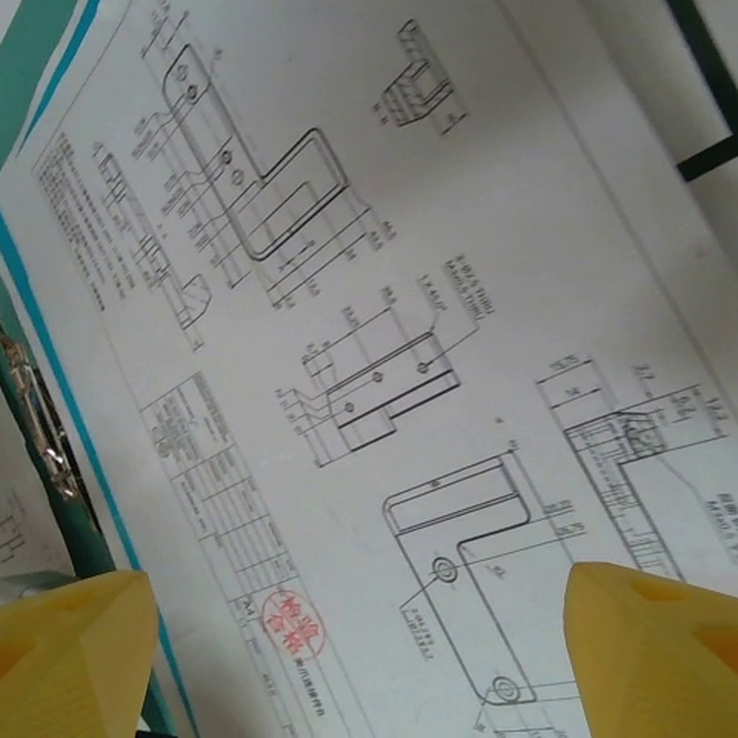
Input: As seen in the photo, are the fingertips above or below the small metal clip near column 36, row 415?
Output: below
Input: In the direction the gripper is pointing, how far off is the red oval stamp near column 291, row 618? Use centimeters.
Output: 9.0
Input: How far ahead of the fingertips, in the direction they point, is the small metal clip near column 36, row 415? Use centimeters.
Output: 19.0
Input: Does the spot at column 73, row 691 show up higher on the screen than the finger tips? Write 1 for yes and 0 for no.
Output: 0
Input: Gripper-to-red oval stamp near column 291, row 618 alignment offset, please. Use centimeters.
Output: left 2.2, down 10.5
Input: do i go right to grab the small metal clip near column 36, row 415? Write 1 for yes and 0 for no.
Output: 0
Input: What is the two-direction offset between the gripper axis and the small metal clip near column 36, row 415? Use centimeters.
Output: left 15.5, down 7.9
